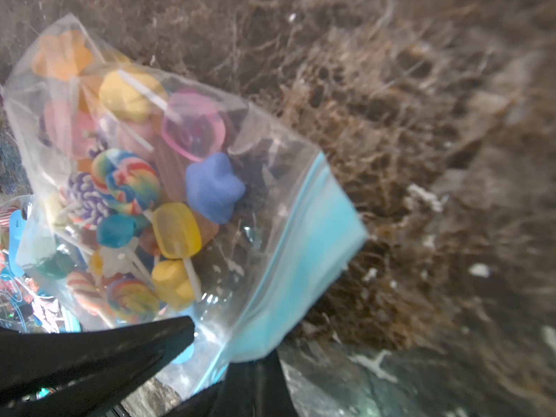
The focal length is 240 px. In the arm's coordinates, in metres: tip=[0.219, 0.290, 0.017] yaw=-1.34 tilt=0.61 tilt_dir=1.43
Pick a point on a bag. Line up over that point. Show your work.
Bag: at (19, 306)
Spot straight below the gripper: (261, 331)
Offset right in the image ≈ -0.279 m
Offset up in the image ≈ -0.087 m (as if seen from straight overhead; perspective puts the point's pixel above the landing spot)
Image right, in the arm's axes = (cos(yaw), sin(yaw)) = (cos(-1.34), sin(-1.34)) = (0.229, -0.973)
Image up, in the arm's axes = (-sin(yaw), cos(yaw)) = (0.973, 0.229)
Move = offset right × image right + offset up × image up = -0.279 × (0.229, -0.973) + (-0.087) × (0.973, 0.229) = (-0.149, 0.252) m
Target = tip + move = (0.219, 0.290) + (-0.149, 0.252) = (0.070, 0.542) m
Distance to move = √((-0.149)² + 0.252²) = 0.293 m
Lined up already (within 0.02 m)? 0.293 ≥ 0.02, so no
